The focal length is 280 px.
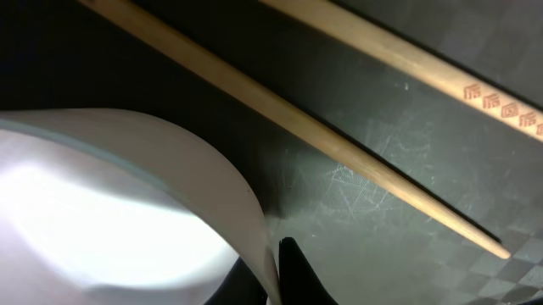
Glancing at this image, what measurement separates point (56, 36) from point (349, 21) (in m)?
0.087

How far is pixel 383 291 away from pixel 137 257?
0.366 ft

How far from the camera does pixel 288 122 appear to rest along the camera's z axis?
0.090 m

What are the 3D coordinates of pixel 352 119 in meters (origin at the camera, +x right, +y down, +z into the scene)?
(0.026, -0.011, 0.092)

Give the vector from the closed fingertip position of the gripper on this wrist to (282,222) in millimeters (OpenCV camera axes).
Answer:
(4, -6, 15)

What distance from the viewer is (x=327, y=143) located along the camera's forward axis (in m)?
0.092

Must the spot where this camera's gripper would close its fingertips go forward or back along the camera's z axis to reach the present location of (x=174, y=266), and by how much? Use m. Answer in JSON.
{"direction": "forward", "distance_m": 0.027}

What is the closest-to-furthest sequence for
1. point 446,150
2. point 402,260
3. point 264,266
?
1. point 264,266
2. point 446,150
3. point 402,260

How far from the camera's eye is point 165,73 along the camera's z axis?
0.283ft

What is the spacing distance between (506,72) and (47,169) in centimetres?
16.0

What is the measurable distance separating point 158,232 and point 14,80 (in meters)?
0.072

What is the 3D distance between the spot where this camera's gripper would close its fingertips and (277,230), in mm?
17

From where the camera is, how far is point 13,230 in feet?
0.360

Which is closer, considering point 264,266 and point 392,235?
point 264,266

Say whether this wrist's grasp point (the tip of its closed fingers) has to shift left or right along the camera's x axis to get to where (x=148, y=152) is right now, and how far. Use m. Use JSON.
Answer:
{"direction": "left", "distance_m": 0.030}

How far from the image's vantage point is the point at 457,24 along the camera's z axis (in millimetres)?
79

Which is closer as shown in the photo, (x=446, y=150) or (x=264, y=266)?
(x=264, y=266)

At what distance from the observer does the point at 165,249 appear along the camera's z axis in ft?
0.386

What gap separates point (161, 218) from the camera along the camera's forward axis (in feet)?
0.362

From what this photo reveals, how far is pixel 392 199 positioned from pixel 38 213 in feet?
0.460

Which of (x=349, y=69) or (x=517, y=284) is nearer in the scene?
(x=349, y=69)

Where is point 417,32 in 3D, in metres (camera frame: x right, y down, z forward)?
(0.042, -0.035, 0.080)

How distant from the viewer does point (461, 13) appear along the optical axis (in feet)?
0.256

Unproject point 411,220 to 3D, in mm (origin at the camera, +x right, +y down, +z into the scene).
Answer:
(54, 27, 109)

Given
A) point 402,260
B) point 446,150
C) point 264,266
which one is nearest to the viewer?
point 264,266

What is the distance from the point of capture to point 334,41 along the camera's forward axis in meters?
0.082

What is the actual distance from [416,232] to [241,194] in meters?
0.074
